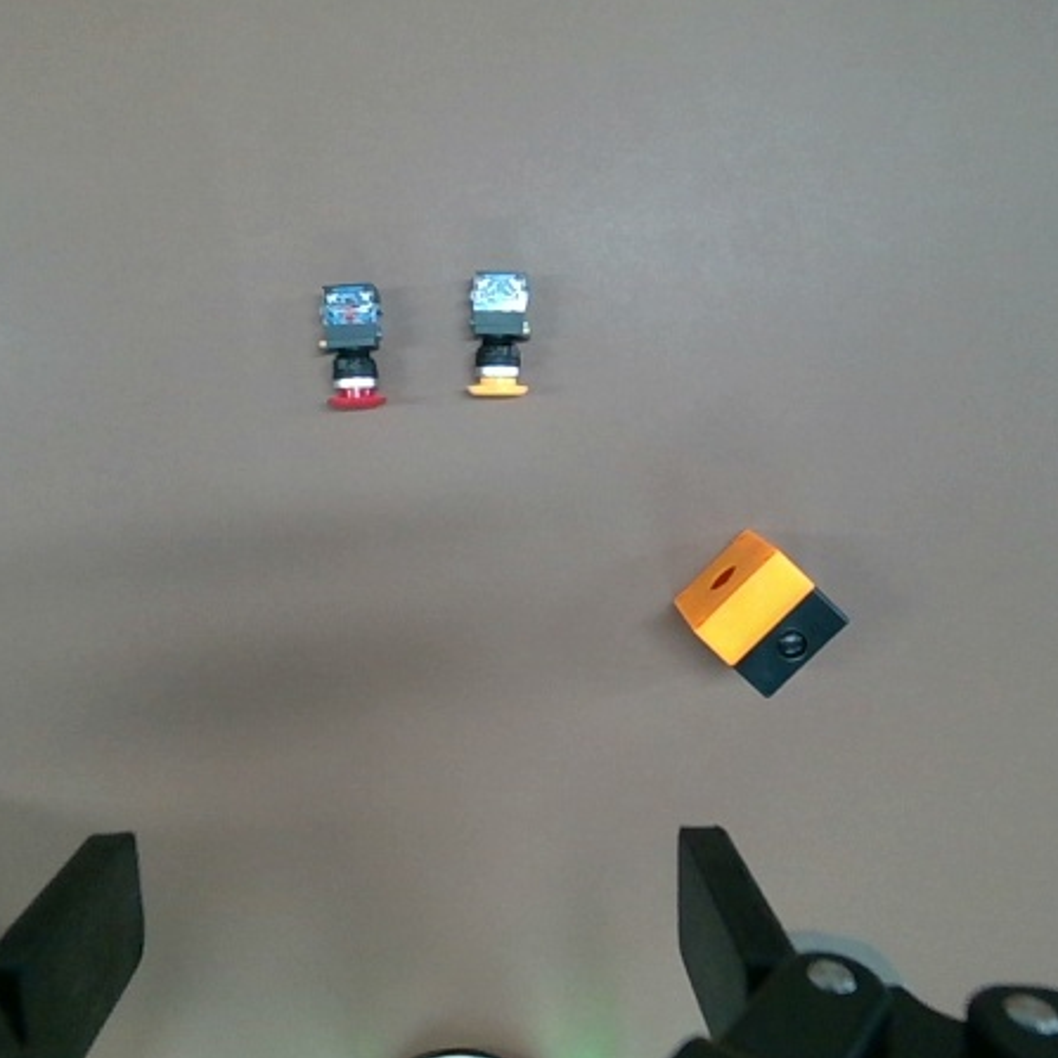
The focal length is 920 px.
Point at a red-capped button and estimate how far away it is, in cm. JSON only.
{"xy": [349, 342], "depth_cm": 58.6}
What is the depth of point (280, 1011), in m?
0.703
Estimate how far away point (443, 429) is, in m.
0.621
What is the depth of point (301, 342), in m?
0.614
